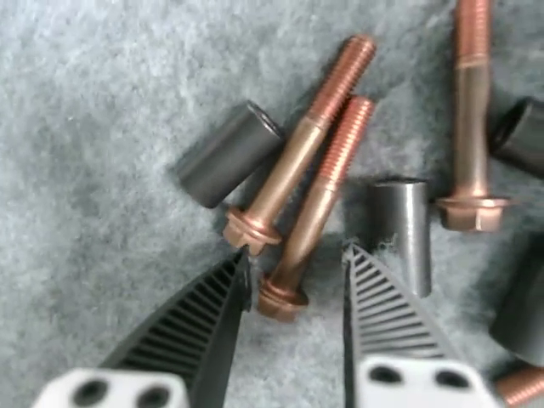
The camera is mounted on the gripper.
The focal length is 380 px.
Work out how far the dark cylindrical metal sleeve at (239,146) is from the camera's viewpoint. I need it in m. Estimated at 0.117 m.
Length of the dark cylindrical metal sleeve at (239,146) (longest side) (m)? 0.035 m end to end.
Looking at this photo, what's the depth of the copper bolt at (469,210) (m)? Close to 0.103 m.
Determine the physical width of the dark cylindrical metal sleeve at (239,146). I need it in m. About 0.017 m, judging by the image.
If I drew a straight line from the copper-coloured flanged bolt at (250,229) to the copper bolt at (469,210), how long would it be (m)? Close to 0.062 m.
